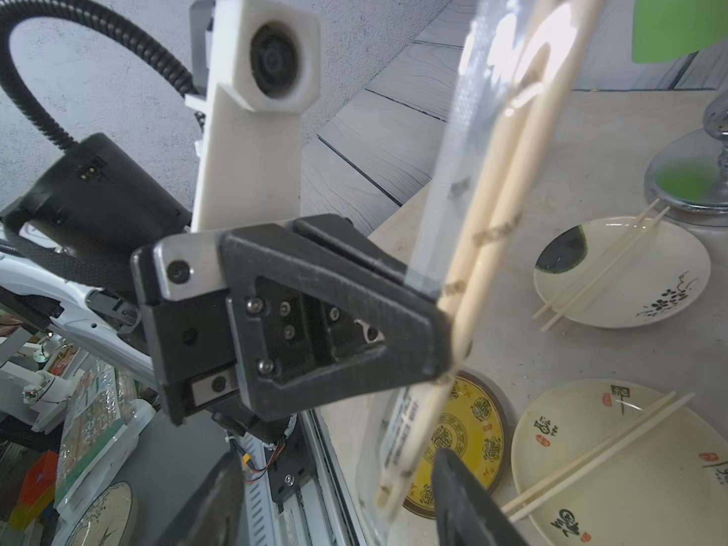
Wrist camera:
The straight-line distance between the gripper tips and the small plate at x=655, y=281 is forty-one centimetres.
